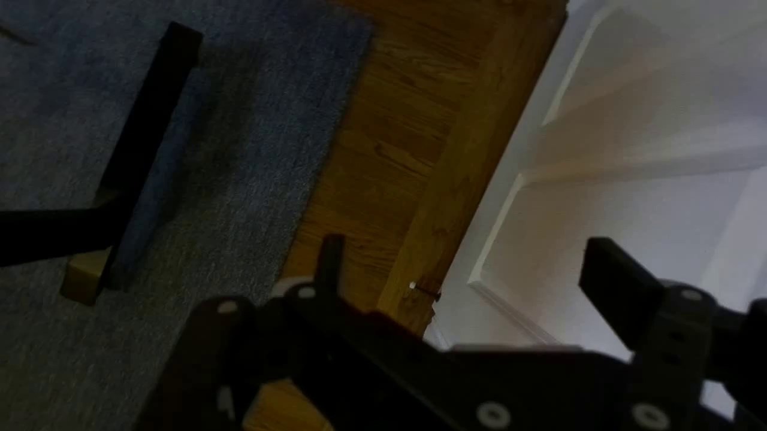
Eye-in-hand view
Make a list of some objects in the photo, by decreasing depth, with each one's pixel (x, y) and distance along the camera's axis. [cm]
1. gray rug: [240, 158], 109.0 cm
2. black metal furniture leg: [93, 236], 93.7 cm
3. white panel door: [656, 146], 46.9 cm

